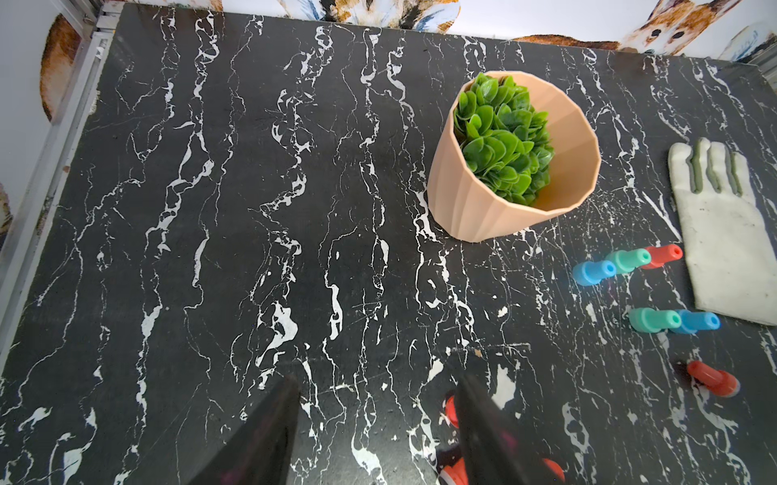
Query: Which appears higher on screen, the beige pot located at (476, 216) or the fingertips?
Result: The beige pot located at (476, 216)
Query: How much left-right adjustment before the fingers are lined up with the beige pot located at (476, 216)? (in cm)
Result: Right: 8.5 centimeters
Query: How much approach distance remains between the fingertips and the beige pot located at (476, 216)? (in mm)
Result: 161 millimeters
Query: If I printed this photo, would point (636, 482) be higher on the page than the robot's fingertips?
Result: No
